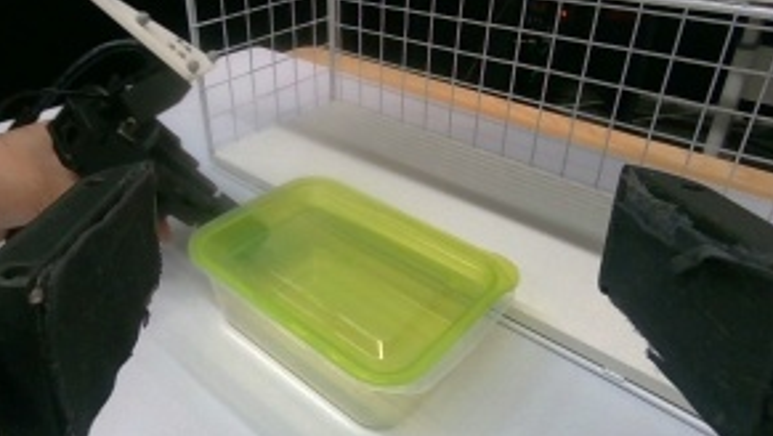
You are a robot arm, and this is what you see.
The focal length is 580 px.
true width of the container (centimetres):
11
